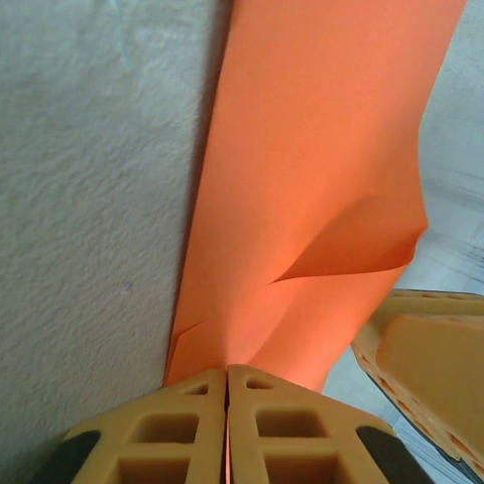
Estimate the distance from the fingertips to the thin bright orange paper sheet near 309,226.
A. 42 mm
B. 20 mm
A
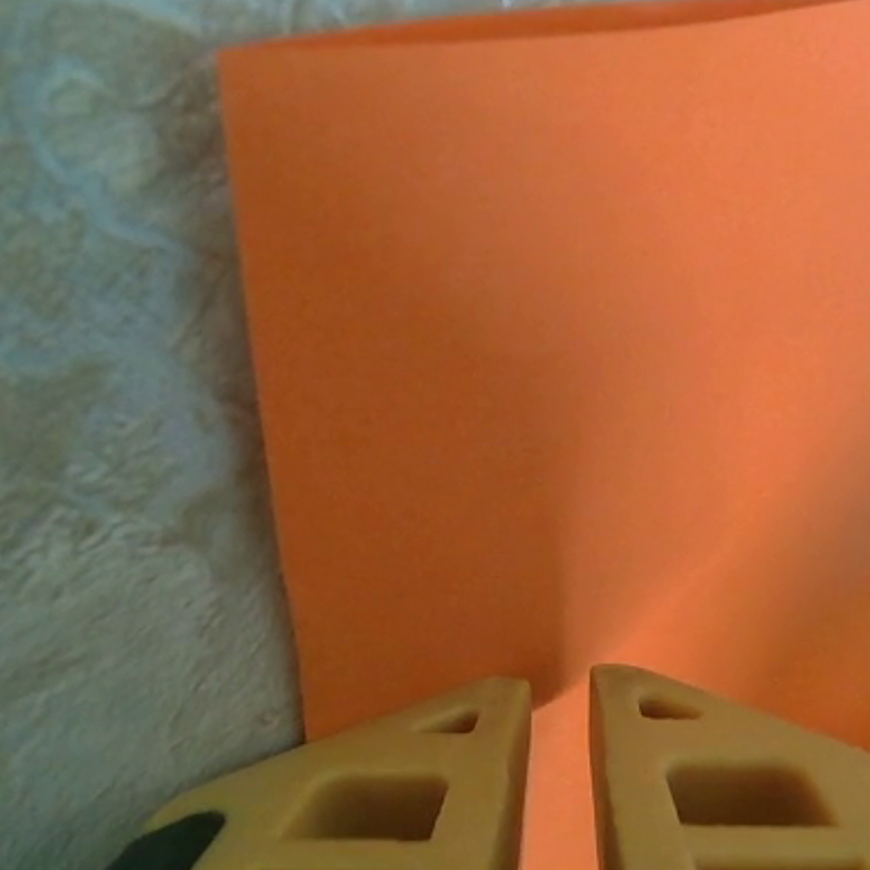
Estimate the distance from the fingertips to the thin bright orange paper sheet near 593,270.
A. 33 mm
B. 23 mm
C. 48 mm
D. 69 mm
C
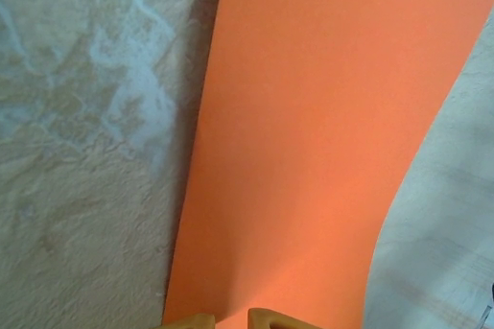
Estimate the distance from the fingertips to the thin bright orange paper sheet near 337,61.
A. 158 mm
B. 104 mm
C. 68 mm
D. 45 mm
C
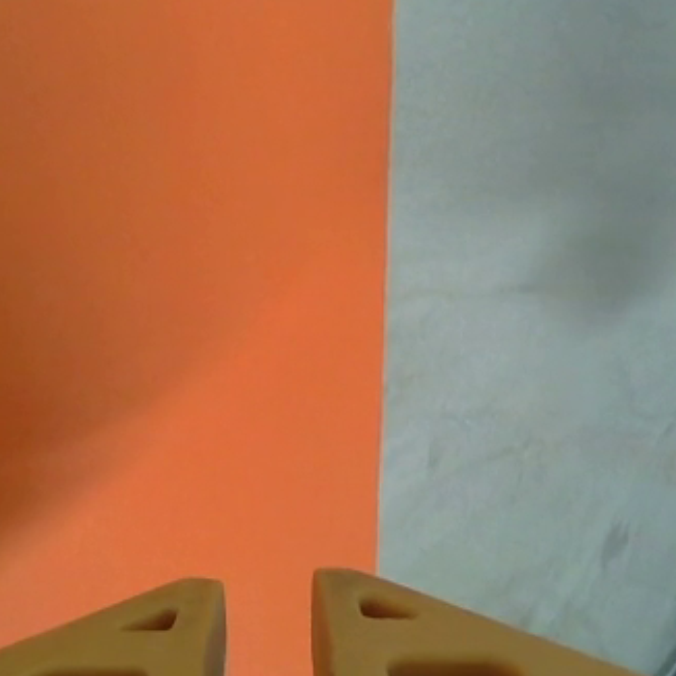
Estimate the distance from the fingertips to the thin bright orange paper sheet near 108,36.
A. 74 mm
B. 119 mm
A
